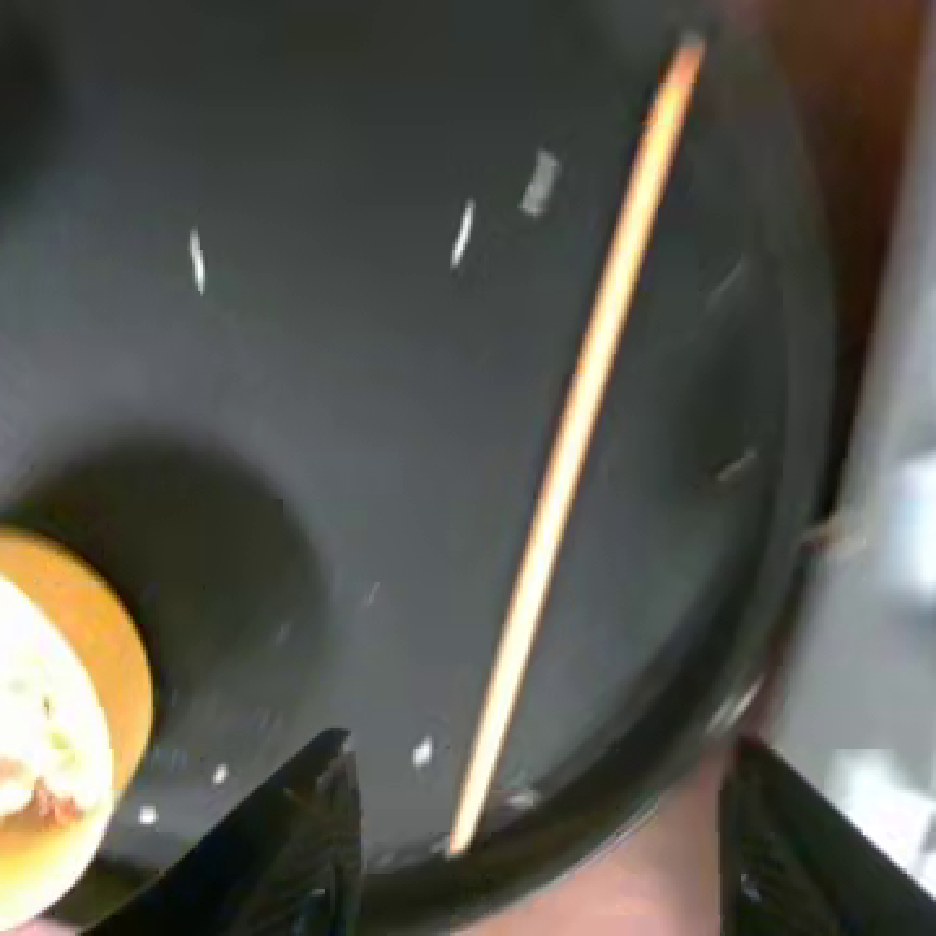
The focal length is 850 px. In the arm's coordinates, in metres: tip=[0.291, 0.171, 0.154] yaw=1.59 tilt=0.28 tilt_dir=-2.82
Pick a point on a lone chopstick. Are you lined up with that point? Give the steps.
Lone chopstick: at (573, 445)
Going straight down, the gripper lands at: (575, 490)
Offset right in the image ≈ -0.001 m
Offset up in the image ≈ 0.014 m
Image right, in the arm's axes = (cos(yaw), sin(yaw)) = (cos(1.59), sin(1.59)) = (-0.019, 1.000)
Image up, in the arm's axes = (-sin(yaw), cos(yaw)) = (-1.000, -0.019)
Move = offset right × image right + offset up × image up = -0.001 × (-0.019, 1.000) + 0.014 × (-1.000, -0.019) = (-0.014, -0.001) m
Goal = tip + move = (0.291, 0.171) + (-0.014, -0.001) = (0.277, 0.170) m
Length of the move = √((-0.014)² + (-0.001)²) = 0.014 m
Lined up (within 0.02 m)? 0.014 < 0.02, so yes
